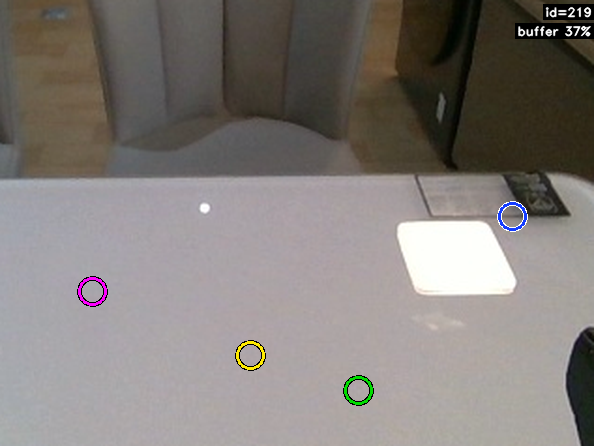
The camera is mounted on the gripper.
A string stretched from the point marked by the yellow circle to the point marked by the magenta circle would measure 154 mm.
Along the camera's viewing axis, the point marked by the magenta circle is 636 mm out.
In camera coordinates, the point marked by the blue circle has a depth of 760 mm.
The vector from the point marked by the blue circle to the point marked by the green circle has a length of 285 mm.
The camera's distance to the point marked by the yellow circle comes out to 587 mm.
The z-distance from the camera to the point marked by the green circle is 566 mm.
